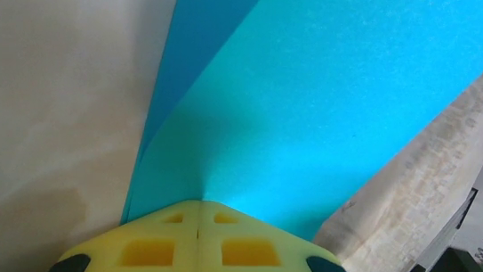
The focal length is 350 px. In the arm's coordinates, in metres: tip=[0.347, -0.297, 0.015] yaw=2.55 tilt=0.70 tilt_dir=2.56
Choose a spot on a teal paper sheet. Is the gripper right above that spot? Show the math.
Teal paper sheet: at (273, 136)
Where the gripper would land: (196, 216)
Gap right in the picture ≈ 0.019 m
Gap up in the picture ≈ 0.021 m
Picture right, in the arm's axes = (cos(yaw), sin(yaw)) = (cos(2.55), sin(2.55)) = (-0.830, 0.558)
Picture up, in the arm's axes = (-sin(yaw), cos(yaw)) = (-0.558, -0.830)
Move = gap right * picture right + gap up * picture up = 0.019 * (-0.830, 0.558) + 0.021 * (-0.558, -0.830) = (-0.027, -0.007) m
Goal = tip + move = (0.347, -0.297) + (-0.027, -0.007) = (0.320, -0.304) m
Length of the move = sqrt((-0.027)^2 + (-0.007)^2) = 0.028 m
Lined up (within 0.02 m)? 0.028 >= 0.02, so no
